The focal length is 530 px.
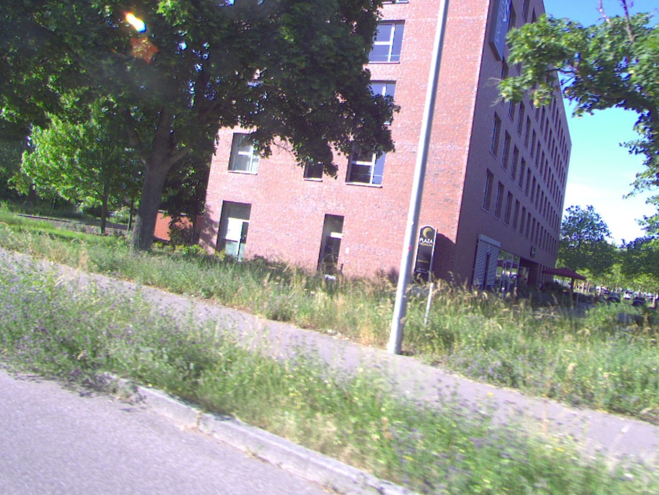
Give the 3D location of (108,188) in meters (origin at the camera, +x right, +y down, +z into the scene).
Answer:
(-13.83, -3.60, 34.49)

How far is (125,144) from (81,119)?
231 centimetres

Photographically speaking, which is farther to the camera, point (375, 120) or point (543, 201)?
point (543, 201)

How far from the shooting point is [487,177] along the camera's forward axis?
29.2 m

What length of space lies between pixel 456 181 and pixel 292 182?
893cm

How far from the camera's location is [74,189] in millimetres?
34133

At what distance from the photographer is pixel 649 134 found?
6.95 meters

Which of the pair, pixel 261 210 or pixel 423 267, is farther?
pixel 261 210

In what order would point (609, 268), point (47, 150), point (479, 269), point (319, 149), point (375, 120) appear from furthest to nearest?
point (609, 268)
point (47, 150)
point (479, 269)
point (375, 120)
point (319, 149)

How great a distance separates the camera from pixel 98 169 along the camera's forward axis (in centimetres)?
3134

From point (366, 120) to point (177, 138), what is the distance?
4631mm

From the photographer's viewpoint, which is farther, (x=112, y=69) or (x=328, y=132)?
(x=328, y=132)

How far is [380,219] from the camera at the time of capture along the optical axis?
25629 mm

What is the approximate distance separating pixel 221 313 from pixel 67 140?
25.4m

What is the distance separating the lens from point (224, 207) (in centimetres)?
3038

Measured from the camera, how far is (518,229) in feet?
129

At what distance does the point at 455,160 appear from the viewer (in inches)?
945

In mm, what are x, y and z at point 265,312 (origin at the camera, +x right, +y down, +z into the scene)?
(-1054, 1048, 9011)

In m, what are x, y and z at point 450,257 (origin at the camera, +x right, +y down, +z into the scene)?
(5.60, 0.45, 23.85)

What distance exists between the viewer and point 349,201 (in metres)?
26.5

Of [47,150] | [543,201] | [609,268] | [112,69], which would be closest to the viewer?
[112,69]

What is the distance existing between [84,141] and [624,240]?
7251cm

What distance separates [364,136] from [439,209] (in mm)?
10716
